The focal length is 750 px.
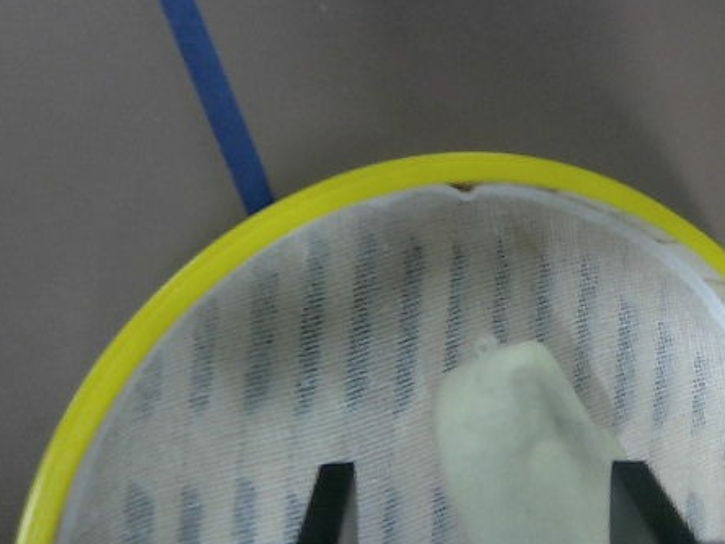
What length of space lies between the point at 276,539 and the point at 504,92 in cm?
16.2

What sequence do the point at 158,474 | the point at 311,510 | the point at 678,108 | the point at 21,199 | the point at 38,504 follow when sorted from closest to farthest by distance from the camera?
1. the point at 311,510
2. the point at 38,504
3. the point at 158,474
4. the point at 21,199
5. the point at 678,108

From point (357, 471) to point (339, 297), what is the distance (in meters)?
0.051

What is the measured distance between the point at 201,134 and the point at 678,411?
6.99 inches

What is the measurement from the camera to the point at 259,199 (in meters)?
0.248

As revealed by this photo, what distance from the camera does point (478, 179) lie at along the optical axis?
7.92 inches

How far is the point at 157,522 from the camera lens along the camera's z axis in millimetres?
212

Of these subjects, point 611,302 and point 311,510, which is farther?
point 611,302

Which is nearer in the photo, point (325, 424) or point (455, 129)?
point (325, 424)

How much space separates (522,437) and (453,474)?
2.3cm

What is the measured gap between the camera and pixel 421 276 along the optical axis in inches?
8.84

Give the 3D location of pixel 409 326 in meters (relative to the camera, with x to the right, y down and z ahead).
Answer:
(0.014, 0.016, 0.226)

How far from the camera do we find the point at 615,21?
0.266 m

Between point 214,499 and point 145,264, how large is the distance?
0.250 ft

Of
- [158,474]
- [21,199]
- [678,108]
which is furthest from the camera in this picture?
[678,108]

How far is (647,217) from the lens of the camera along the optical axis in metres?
0.211

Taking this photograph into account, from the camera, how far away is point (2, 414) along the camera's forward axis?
0.242 metres

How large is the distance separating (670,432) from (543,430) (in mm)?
52

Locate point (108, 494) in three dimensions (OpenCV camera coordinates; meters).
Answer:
(-0.066, 0.058, 0.207)

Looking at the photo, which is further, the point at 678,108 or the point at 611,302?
the point at 678,108

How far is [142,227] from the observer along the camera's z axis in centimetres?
24.4

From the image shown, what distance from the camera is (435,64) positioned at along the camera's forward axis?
25.6cm

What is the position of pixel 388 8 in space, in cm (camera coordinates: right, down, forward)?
(0.9, -9.0, 25.3)
